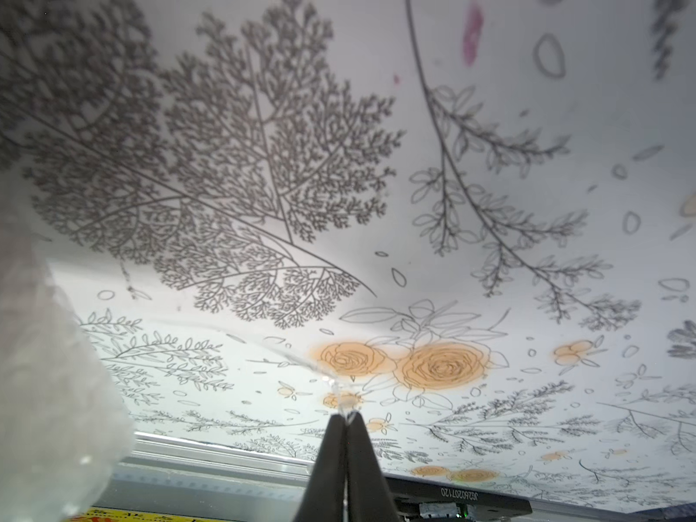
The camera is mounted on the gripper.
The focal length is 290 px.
Pixel (264, 239) lies at roughly 8.2 cm from the camera.
The image puts pixel (81, 295) at a depth of 9.8 cm.
The distance of pixel (523, 382) from pixel (202, 153) is about 15.4 cm.
In this photo, of pixel (202, 153) and pixel (489, 441), the one closer to the camera is pixel (202, 153).
The range from the camera to pixel (421, 250) is 8.5 cm.
The distance separating pixel (341, 299) and pixel (489, 441) is roughly 16.3 cm.
